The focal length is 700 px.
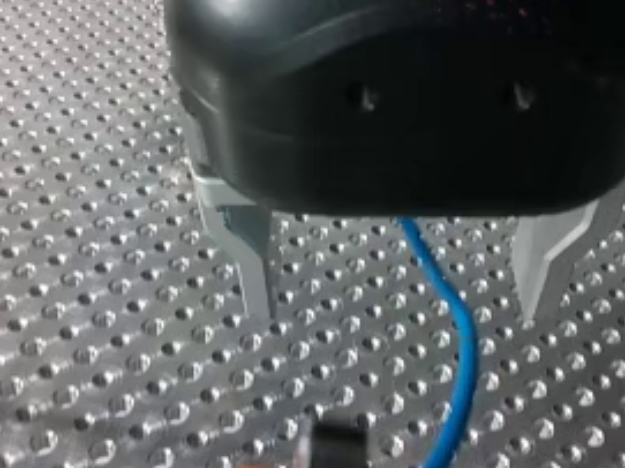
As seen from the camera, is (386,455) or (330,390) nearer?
(386,455)

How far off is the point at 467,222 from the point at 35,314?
214mm

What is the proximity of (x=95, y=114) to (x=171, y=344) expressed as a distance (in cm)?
18.0

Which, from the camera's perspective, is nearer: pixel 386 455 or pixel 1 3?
pixel 386 455

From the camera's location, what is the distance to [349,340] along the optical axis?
0.973ft

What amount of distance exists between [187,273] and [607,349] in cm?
19.3

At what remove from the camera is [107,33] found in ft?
1.61

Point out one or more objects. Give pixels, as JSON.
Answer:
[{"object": "thin blue cable", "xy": [469, 353]}]

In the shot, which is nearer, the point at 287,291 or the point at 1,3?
the point at 287,291

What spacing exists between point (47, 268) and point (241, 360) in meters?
0.10

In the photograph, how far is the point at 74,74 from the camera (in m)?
0.44

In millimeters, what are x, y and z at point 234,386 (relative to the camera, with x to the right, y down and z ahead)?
(-31, 59, 273)

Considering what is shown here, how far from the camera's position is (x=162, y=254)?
324 millimetres

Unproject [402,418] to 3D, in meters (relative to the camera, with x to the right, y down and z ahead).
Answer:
(0.035, 0.071, 0.267)

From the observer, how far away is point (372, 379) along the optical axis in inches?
11.16

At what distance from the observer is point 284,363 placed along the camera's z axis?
0.28m

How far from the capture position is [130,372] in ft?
0.89

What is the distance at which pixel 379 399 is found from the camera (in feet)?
0.90
